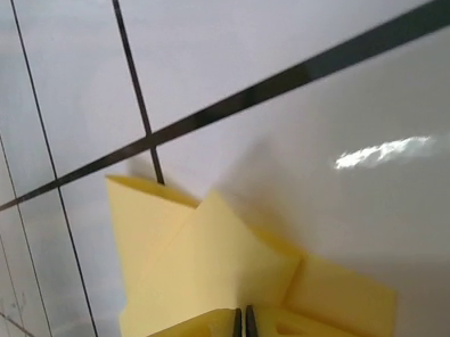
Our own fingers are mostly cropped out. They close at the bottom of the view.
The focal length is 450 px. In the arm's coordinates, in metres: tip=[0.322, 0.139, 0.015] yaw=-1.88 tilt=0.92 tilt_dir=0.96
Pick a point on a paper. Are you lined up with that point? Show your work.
Paper: pixel (197, 255)
Where the gripper would land if lowered vertically: (272, 317)
Gap right in the picture ≈ -0.023 m
Gap up in the picture ≈ 0.009 m
Picture right, in the arm's axes = (cos(yaw), sin(yaw)) = (cos(-1.88), sin(-1.88)) = (-0.304, -0.953)
Picture up, in the arm's axes = (-sin(yaw), cos(yaw)) = (0.953, -0.304)
Move = gap right × picture right + gap up × picture up = -0.023 × (-0.304, -0.953) + 0.009 × (0.953, -0.304) = (0.016, 0.019) m
New position = tip + move = (0.322, 0.139) + (0.016, 0.019) = (0.338, 0.158) m
Length of the move = √(0.016² + 0.019²) = 0.025 m
Lined up (within 0.02 m)? 0.025 ≥ 0.02, so no
